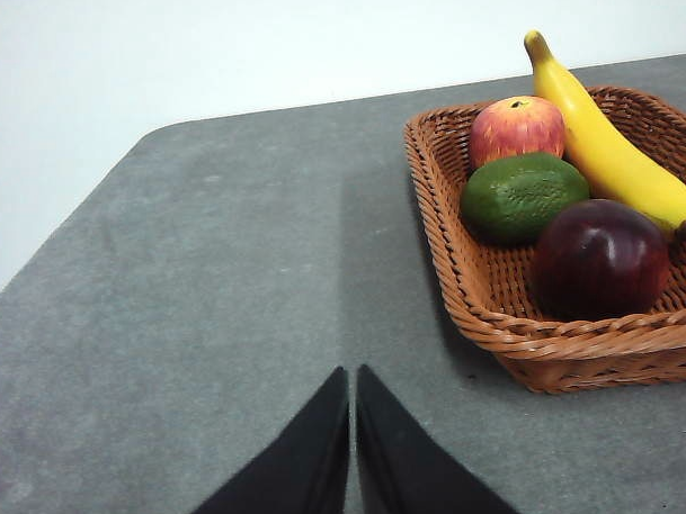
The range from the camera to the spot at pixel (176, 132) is 70.1 centimeters.
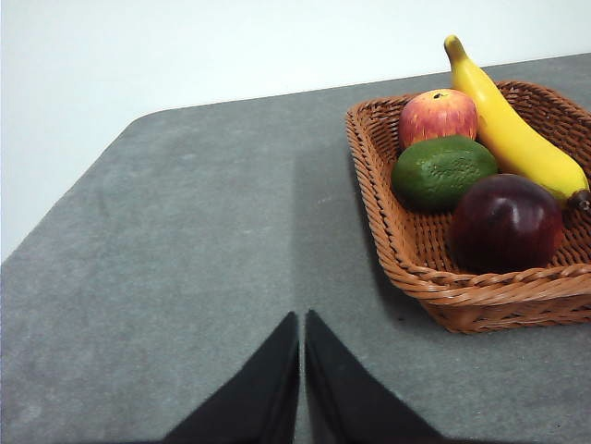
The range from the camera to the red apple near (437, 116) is 35.8 centimeters.
